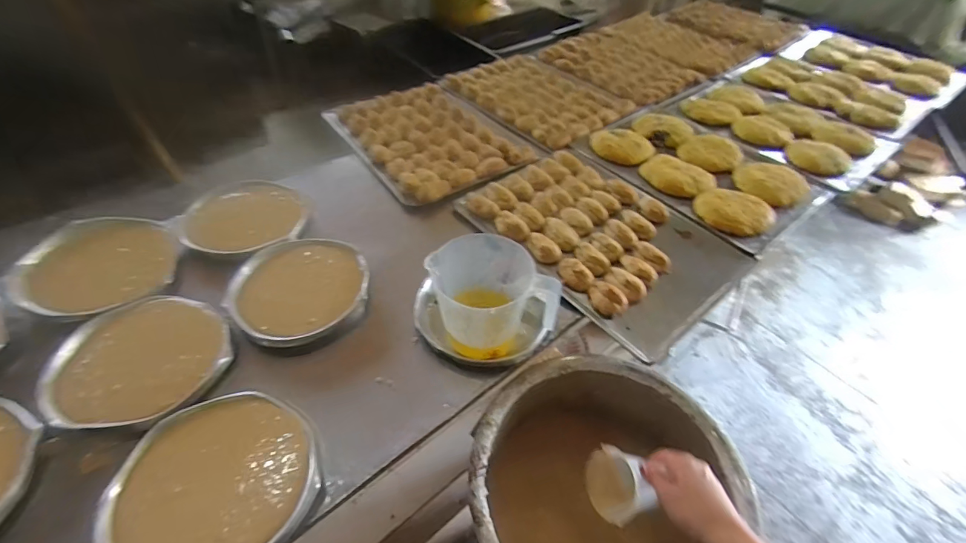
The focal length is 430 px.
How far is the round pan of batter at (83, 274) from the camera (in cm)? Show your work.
Endpoints: (7, 293), (176, 236)
Actual size ≈ 27.1 cm
Apparent size = √((176 - 7)² + (293 - 236)²) = 178 px
Depth = focal length × actual size / apparent size = 430 × 27.1 / 178 = 65.5 cm
